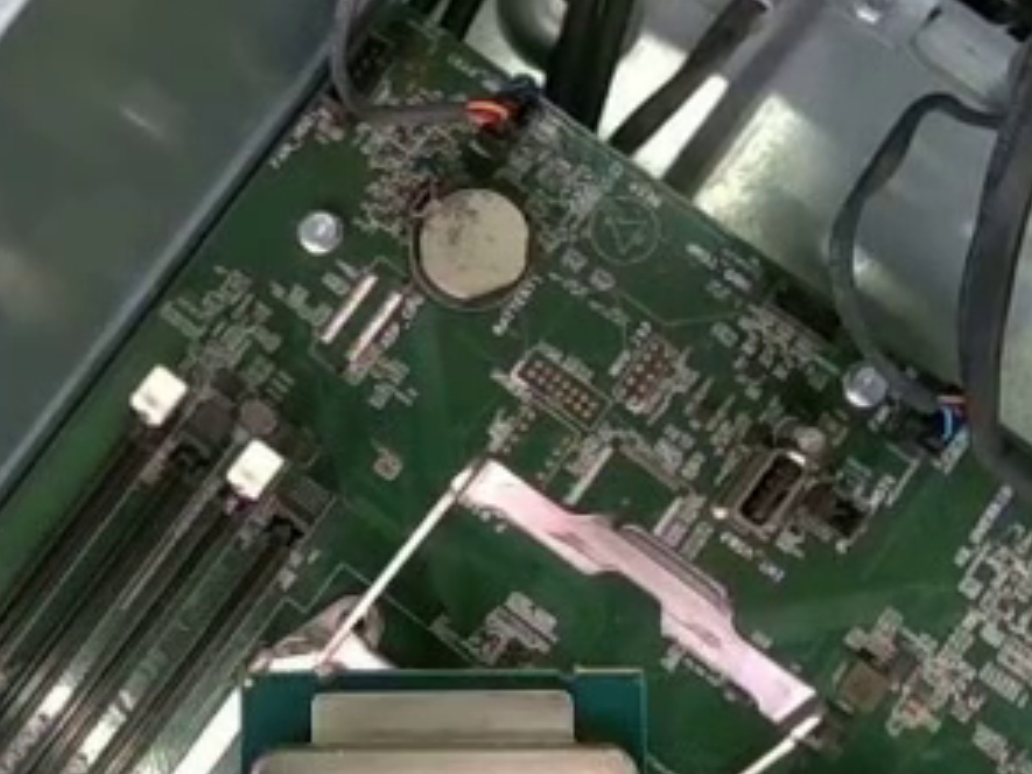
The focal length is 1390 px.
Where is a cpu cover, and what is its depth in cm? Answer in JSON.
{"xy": [641, 562], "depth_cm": 24.3}
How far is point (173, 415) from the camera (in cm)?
24.7
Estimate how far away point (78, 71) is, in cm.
15.2
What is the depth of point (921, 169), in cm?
26.3
